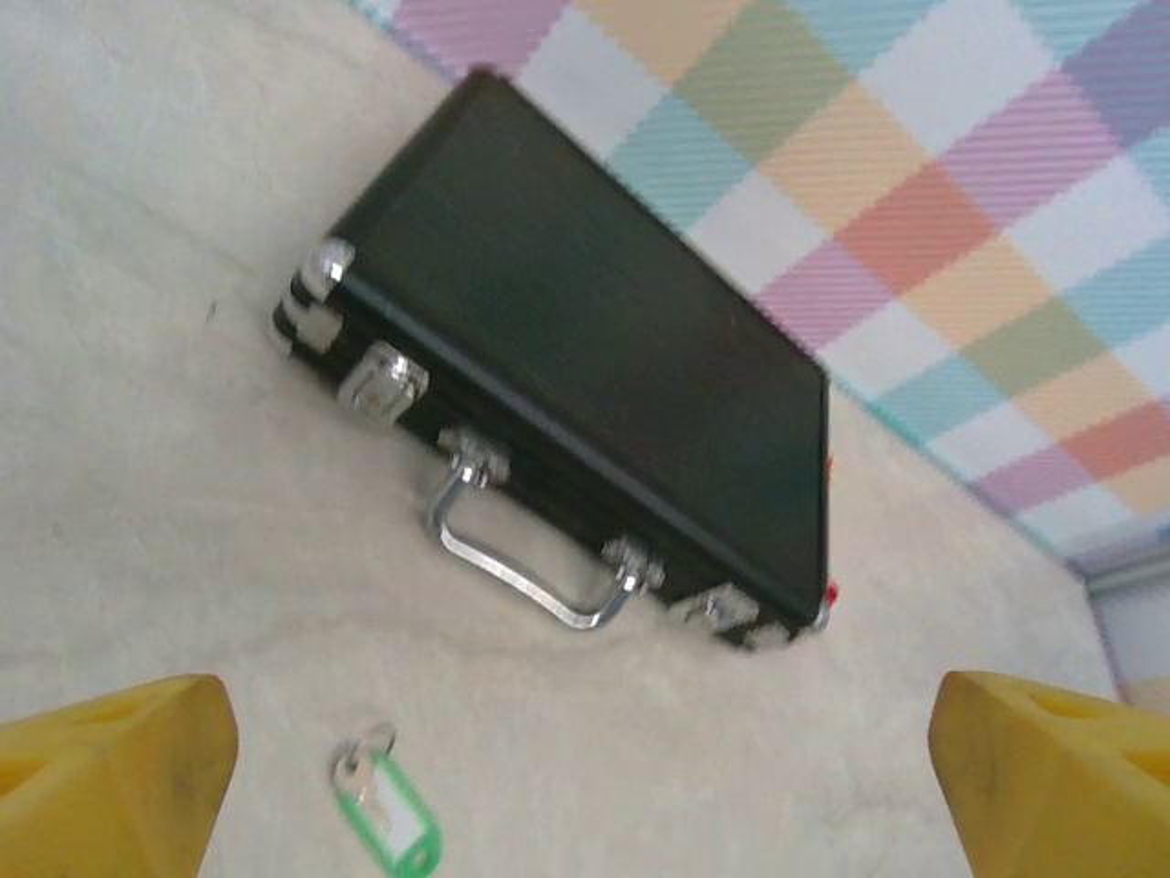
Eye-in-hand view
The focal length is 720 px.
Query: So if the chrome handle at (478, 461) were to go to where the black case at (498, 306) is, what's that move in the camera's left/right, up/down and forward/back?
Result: right: 0.8cm, up: 6.7cm, forward: 0.1cm
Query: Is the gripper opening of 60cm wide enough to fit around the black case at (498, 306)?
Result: yep
